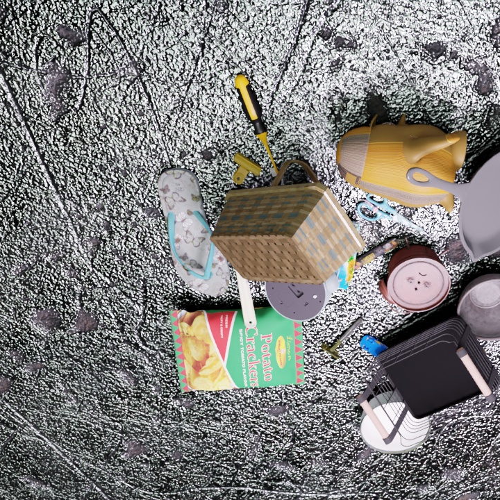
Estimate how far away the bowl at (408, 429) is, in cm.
139.0
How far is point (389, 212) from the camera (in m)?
1.172
